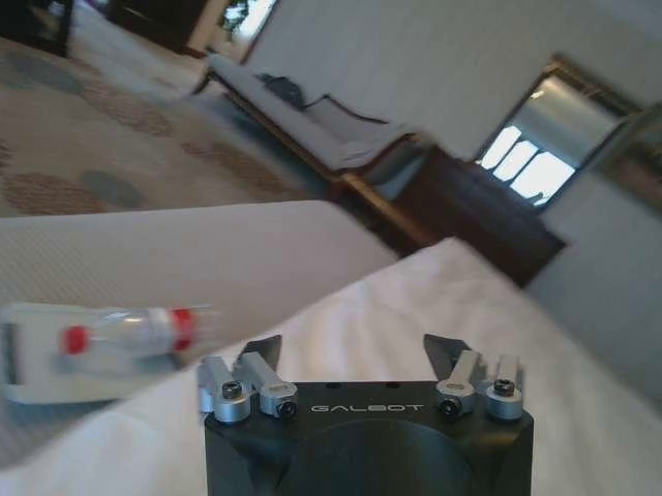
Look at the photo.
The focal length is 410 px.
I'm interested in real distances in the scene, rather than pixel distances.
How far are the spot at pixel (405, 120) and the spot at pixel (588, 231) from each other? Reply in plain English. The real-world distance between the spot at pixel (405, 120) and the spot at pixel (588, 231) is approximately 1.69m.
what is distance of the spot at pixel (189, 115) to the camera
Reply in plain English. The photo places the spot at pixel (189, 115) at a depth of 2.91m.
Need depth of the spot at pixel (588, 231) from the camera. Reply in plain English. Measured from the camera, the spot at pixel (588, 231) is 3.10m away.
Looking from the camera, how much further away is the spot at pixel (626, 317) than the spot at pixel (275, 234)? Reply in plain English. The difference in camera distance, the spot at pixel (626, 317) minus the spot at pixel (275, 234), is 1.98m.
